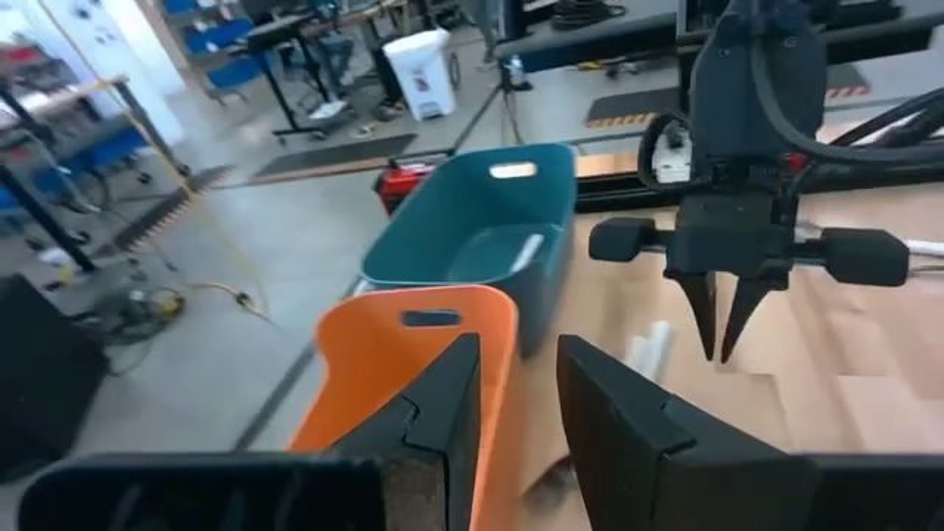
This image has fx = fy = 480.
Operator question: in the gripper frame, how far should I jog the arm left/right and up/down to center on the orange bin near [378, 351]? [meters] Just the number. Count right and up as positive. [-0.104, -0.171]
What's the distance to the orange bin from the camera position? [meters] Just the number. 0.451
